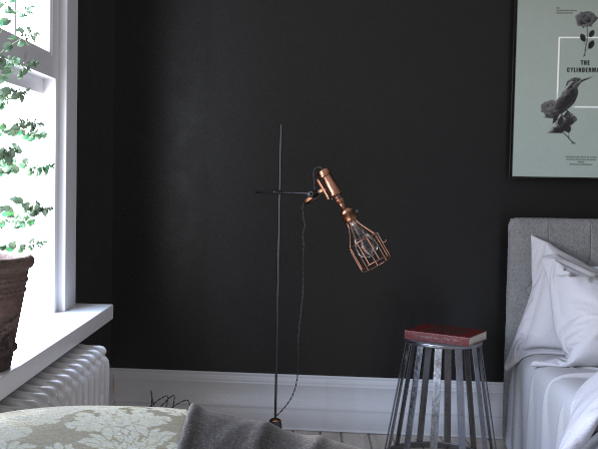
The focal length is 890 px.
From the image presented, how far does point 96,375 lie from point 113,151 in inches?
88.2

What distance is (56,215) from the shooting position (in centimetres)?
370

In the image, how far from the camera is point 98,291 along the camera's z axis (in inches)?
196

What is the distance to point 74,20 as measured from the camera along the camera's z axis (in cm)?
381

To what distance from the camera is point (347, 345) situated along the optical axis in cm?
534

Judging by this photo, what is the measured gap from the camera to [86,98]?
4.61 metres

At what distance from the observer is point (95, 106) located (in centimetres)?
481

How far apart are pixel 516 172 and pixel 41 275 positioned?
284cm

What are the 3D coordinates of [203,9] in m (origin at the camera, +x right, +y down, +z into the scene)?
(-0.57, -1.28, 5.24)

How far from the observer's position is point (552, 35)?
519cm

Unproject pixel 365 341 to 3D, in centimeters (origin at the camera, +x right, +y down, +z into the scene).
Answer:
(39, 69, 534)

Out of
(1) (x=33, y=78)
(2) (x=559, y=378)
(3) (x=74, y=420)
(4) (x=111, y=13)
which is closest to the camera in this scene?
(3) (x=74, y=420)

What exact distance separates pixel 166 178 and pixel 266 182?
0.60 meters

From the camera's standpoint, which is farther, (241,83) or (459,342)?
(241,83)

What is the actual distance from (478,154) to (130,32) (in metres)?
2.17

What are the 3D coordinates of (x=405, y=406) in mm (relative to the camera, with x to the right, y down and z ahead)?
(580, 1002, 4976)

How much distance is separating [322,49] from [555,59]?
132cm

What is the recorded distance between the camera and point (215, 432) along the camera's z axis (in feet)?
4.41

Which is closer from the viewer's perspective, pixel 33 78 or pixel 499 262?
pixel 33 78

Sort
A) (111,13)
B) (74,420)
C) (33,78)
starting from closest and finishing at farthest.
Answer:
(74,420) → (33,78) → (111,13)

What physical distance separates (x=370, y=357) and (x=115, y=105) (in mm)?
2140

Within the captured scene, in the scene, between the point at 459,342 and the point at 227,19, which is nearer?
the point at 459,342

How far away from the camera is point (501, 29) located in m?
5.24
